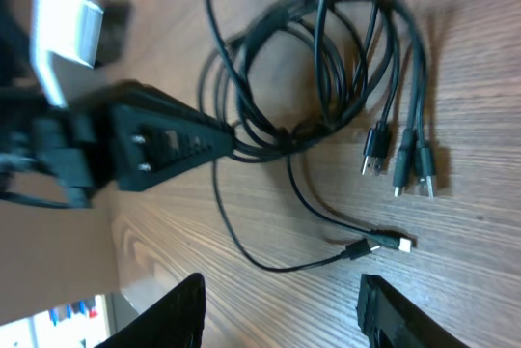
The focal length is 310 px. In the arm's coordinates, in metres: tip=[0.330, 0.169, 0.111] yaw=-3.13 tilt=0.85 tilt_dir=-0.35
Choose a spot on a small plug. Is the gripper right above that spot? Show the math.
Small plug: at (379, 135)
Going straight down, the gripper lands at: (444, 212)
Offset right in the image ≈ -0.039 m
Offset up in the image ≈ 0.041 m
Image right, in the arm's axes = (cos(yaw), sin(yaw)) = (cos(-3.13), sin(-3.13)) = (-1.000, -0.012)
Image up, in the arm's axes = (-sin(yaw), cos(yaw)) = (0.012, -1.000)
Move = offset right × image right + offset up × image up = -0.039 × (-1.000, -0.012) + 0.041 × (0.012, -1.000) = (0.039, -0.041) m
Goal = tip + move = (0.330, 0.169) + (0.039, -0.041) = (0.369, 0.128) m
Distance to move = √(0.039² + (-0.041)²) = 0.057 m
Lined up (within 0.02 m)? 0.057 ≥ 0.02, so no
